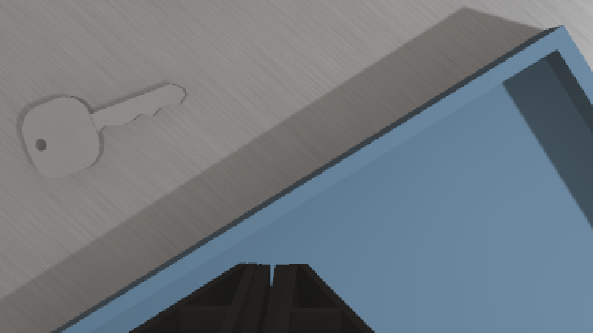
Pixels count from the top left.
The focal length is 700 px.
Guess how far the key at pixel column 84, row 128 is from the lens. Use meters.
Around 0.236 m.
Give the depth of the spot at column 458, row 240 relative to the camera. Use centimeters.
Around 22.4 cm.
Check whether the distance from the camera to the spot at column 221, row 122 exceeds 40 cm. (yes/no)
No.
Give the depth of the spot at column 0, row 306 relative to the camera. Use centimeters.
Around 25.4 cm.
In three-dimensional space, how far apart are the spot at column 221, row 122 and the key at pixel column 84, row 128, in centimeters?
Around 4.7 cm.
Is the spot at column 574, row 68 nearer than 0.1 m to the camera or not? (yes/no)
No.
